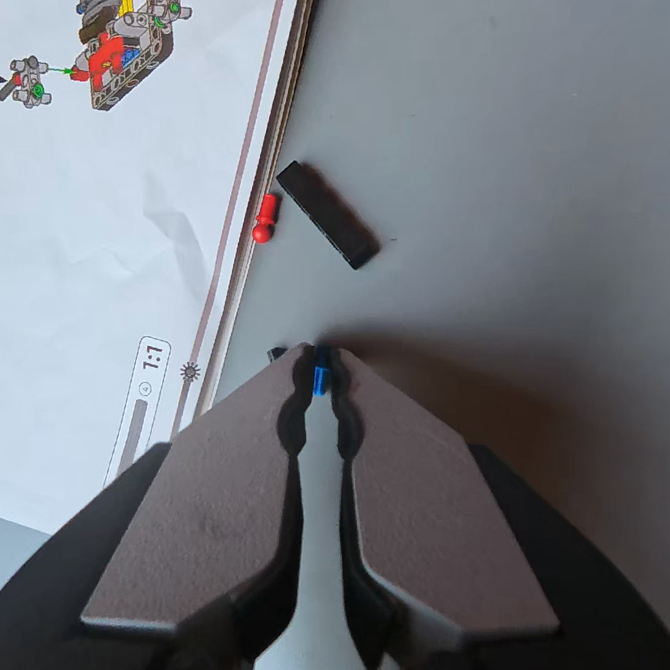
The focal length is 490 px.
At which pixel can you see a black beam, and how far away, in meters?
(327,215), 0.155 meters

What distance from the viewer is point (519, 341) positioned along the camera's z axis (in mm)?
149

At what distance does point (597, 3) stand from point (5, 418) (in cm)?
22.8

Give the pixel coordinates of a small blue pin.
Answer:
(321, 370)

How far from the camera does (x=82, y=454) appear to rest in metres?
0.16

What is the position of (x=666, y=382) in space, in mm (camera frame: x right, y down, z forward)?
(95, 15, 142)

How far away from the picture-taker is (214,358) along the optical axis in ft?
0.53

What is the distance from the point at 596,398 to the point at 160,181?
0.15 meters

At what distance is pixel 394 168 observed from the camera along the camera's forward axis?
16.3 centimetres

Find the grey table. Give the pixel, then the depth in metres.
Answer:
(625, 256), 0.149 metres

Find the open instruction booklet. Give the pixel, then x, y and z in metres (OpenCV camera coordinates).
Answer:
[42,224], at (-0.099, -0.035, 0.171)

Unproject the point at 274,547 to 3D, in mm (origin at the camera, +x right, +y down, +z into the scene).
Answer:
(-9, 33, 70)

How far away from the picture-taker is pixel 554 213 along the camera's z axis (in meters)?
0.15

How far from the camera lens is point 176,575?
0.07 meters

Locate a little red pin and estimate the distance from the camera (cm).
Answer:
(265, 218), 16.0 cm

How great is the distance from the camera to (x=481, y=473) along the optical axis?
86 mm

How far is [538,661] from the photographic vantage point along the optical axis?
56mm
